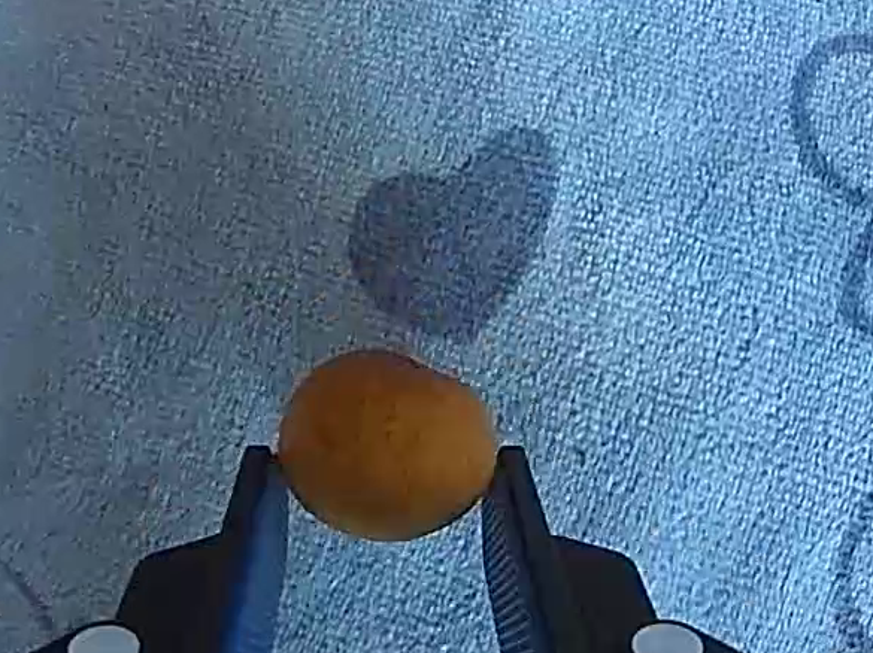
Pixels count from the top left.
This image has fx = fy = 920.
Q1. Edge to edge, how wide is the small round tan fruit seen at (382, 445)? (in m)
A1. approx. 0.026 m

